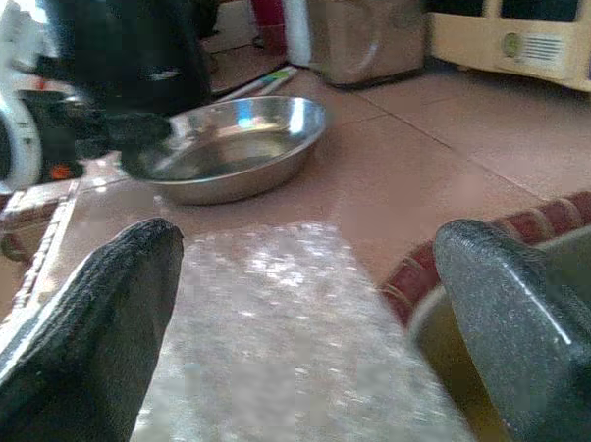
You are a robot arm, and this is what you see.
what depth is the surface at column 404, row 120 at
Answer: 13.7 inches
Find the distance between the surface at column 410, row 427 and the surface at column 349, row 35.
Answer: 15.0 inches
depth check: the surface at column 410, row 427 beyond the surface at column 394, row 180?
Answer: No
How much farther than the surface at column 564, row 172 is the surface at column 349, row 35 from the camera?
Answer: 6.0 inches
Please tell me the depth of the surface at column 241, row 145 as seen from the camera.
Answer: 13.8 inches
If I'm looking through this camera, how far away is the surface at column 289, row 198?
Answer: 10.5 inches
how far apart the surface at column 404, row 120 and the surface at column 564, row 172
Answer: 5.6 inches
